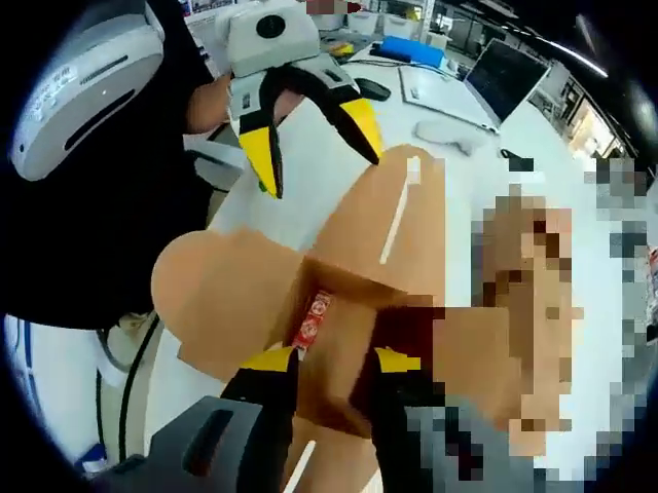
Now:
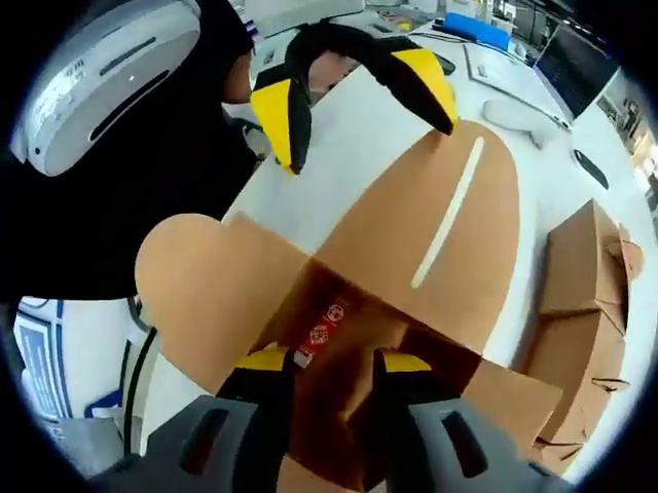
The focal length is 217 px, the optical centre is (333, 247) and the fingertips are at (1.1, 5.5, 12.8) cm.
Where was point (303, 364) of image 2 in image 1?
[302, 357]
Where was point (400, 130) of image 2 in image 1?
[349, 156]
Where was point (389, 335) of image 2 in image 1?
[365, 320]
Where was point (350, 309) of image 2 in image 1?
[330, 303]
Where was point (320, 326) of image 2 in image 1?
[307, 320]
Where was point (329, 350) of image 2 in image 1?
[319, 340]
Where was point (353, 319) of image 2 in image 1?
[334, 310]
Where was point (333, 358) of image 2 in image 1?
[326, 346]
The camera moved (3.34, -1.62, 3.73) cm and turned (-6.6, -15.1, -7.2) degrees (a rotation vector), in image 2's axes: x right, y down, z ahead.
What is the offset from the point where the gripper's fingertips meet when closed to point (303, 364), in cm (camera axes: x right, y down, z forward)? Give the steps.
Match in image 1: (302, 357)
Lens distortion: large, but it has little effect on this depth
Corrected for the turn = (302, 357) rotated by (6.6, 15.1, 7.2) degrees = (348, 325)
Shift in x = 348 - 303 = 45 px
Pixels from centre = 348 - 333 = 15 px
Depth = (focal length * move right - pixels from centre * move ahead) / shift = (217 * 3.34 - 15 * 3.73) / 45 = (724.78 - 55.95) / 45 = 668.83 / 45 = 14.9 cm
Right of the camera ≈ -2.3 cm
Down from the camera ≈ 9.0 cm
From the fingertips = (right, down, depth) - fingertips = (-2.3, 9.0, 14.9) - (1.1, 5.5, 12.8) = (-3.4, 3.5, 2.1) cm
Is that point where the fingertips would close? no
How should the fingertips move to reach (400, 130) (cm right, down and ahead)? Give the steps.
Match in image 1: (349, 156)
Lens distortion: too large to triangulate
Depth ≈ 22.5 cm
Right of the camera ≈ 8.0 cm
Down from the camera ≈ -14.1 cm
From the fingertips = (right, down, depth) - fingertips = (8.0, -14.1, 22.5) - (1.1, 5.5, 12.8) = (6.9, -19.6, 9.7) cm
Is that point where the fingertips would close? no
